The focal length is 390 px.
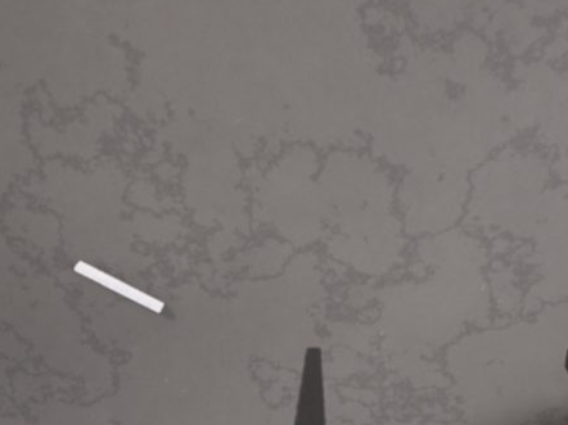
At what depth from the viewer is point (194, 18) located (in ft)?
0.464

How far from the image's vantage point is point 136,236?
0.174 meters

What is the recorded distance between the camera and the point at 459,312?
0.174 meters

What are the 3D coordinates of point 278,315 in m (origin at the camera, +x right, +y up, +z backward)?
(-0.002, -0.049, -0.182)

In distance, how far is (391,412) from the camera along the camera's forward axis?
198mm

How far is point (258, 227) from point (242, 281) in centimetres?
2.8

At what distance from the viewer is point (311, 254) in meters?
0.170

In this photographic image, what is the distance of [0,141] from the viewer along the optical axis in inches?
6.44

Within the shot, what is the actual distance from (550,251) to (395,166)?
0.259 feet

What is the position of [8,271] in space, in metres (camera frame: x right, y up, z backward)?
(-0.124, -0.027, -0.185)

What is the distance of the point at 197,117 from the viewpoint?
15.3 centimetres

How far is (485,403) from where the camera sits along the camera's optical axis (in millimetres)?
191

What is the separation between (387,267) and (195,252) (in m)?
0.085

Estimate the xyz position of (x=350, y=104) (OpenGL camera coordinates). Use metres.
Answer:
(0.025, 0.040, -0.146)

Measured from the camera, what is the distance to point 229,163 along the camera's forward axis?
0.158 metres
